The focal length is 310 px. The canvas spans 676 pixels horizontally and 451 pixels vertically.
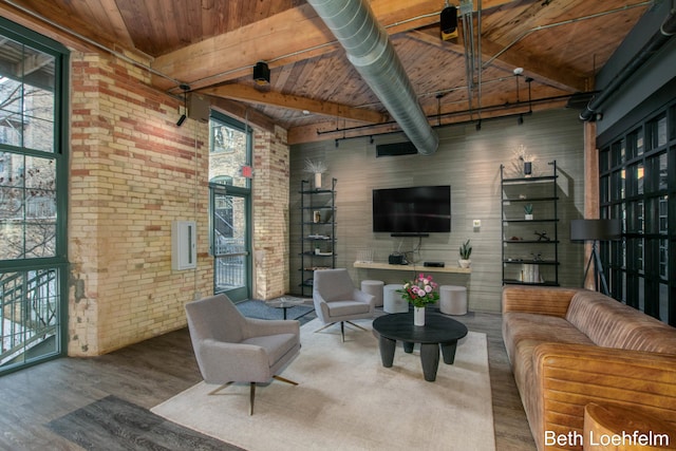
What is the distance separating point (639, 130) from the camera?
3.50 metres

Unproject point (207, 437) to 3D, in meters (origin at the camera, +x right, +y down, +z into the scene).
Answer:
(-0.90, 1.47, 2.17)

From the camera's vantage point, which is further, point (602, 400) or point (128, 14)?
point (128, 14)

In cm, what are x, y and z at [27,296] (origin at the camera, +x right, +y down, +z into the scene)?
(-328, 75, 331)

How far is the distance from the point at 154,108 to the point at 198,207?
145 cm

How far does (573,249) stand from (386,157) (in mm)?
3494

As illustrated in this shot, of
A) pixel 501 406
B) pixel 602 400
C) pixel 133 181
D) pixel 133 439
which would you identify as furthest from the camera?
pixel 133 181

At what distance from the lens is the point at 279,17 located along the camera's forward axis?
10.8 feet

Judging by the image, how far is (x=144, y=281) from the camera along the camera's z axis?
4.03m

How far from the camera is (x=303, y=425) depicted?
2293 millimetres

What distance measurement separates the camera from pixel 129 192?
3.86 metres

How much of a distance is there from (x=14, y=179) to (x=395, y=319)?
4278 millimetres

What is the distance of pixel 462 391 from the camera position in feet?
8.99

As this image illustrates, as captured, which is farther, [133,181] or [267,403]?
[133,181]

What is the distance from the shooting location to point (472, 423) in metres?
2.30

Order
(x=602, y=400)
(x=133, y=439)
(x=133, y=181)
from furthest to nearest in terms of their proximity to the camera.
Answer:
1. (x=133, y=181)
2. (x=133, y=439)
3. (x=602, y=400)

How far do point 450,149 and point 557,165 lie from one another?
1676mm

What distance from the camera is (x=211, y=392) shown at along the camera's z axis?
108 inches

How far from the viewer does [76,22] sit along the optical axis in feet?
10.9

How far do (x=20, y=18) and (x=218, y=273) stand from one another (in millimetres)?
4044

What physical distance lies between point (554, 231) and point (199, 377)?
5.43 metres

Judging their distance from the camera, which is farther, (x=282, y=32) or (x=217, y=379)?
(x=282, y=32)

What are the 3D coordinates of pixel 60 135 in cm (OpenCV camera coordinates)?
(-314, -102, 355)
